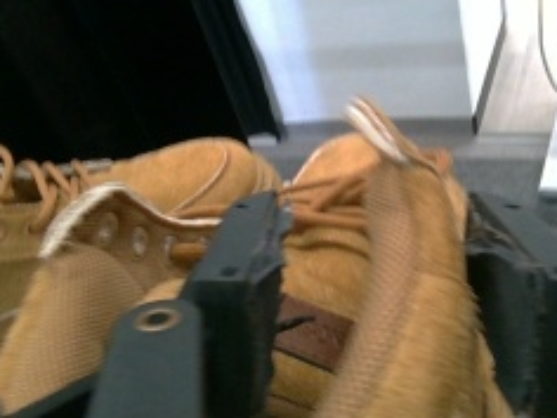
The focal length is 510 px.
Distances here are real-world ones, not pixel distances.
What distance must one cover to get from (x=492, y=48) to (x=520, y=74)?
14.7cm

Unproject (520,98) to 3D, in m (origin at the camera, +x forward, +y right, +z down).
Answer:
(1.720, 0.849, -0.390)

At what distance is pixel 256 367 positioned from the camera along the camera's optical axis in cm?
8.2

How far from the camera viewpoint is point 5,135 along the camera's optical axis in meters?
1.281

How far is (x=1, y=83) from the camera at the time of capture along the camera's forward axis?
4.122ft

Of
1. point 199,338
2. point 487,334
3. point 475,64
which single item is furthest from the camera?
point 475,64

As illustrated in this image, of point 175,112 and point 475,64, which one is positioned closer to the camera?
point 175,112

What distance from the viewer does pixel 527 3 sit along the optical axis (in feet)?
6.875

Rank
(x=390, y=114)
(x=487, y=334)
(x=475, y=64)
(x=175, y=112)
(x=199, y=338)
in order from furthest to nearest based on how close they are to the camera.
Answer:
(x=390, y=114), (x=475, y=64), (x=175, y=112), (x=487, y=334), (x=199, y=338)

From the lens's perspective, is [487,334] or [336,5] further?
[336,5]

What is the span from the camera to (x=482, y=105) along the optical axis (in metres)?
1.697

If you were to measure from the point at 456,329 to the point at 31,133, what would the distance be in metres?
1.413

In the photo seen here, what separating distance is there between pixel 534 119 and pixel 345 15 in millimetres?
704

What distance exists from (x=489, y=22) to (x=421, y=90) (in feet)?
1.429

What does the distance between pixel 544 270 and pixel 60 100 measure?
145.8 centimetres

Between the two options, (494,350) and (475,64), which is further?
(475,64)

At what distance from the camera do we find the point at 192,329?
0.071 m

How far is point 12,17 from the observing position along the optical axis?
125.4 cm

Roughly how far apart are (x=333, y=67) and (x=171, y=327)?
1729 mm

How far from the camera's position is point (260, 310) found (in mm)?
83

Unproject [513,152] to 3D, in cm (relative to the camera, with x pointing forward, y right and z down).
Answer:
(152.1, 72.6, -17.5)

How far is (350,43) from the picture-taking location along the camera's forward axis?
162.3cm

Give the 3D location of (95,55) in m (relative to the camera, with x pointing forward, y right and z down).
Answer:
(1.393, -0.477, -0.404)
